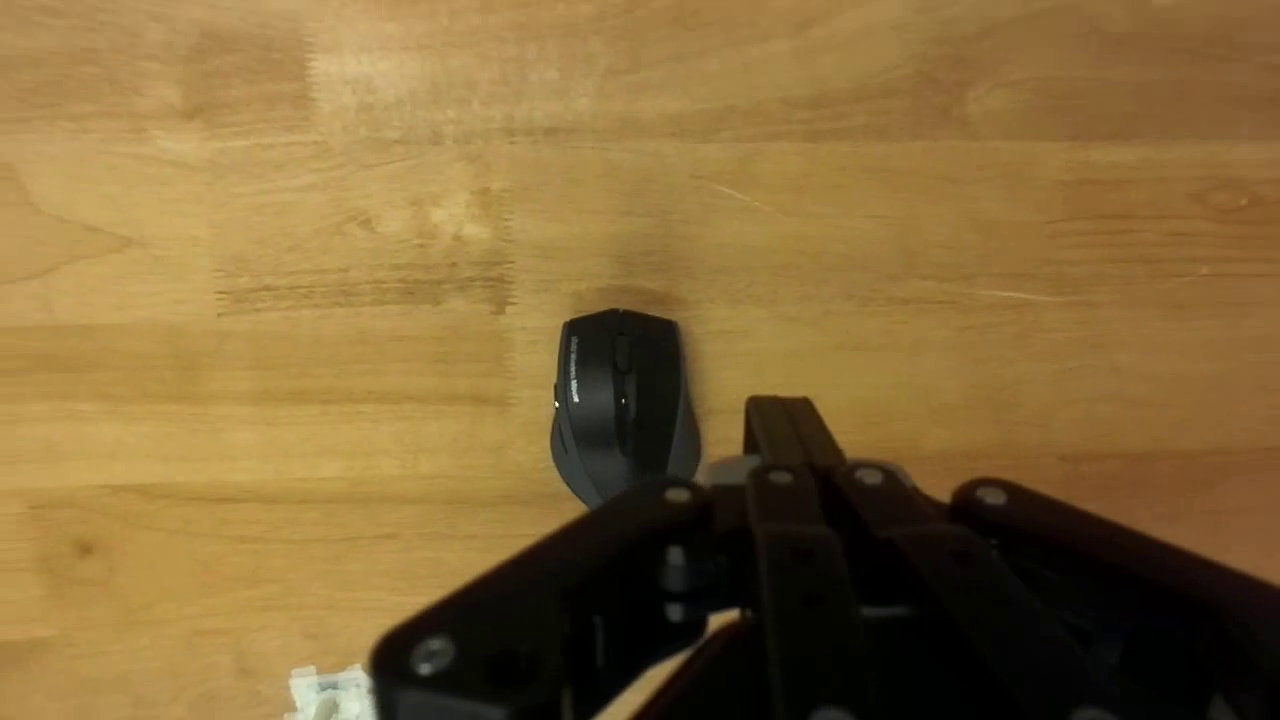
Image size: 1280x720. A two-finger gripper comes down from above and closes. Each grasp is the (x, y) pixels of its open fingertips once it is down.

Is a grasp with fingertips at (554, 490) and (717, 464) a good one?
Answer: No

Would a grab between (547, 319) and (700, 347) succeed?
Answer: Yes

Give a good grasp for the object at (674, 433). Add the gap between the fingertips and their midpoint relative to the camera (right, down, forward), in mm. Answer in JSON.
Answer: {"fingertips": [[527, 409], [712, 390]], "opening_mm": 89, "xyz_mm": [-11, 18, 351]}

